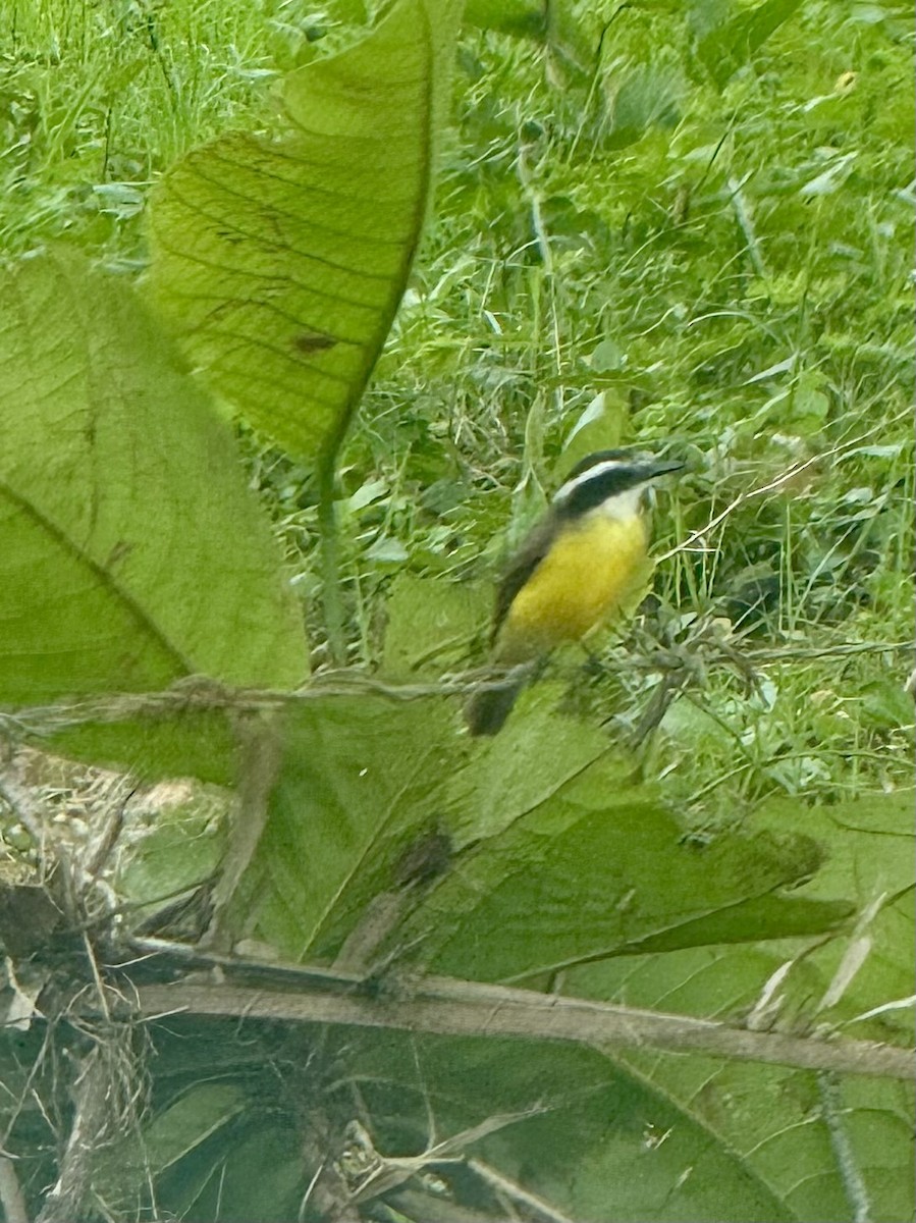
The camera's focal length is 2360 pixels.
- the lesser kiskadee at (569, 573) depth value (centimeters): 115.1
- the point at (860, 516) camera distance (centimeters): 120.0
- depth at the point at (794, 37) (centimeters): 125.3
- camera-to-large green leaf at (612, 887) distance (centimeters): 119.0
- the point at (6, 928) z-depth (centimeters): 118.3
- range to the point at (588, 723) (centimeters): 117.2
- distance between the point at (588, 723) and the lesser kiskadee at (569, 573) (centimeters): 7.8
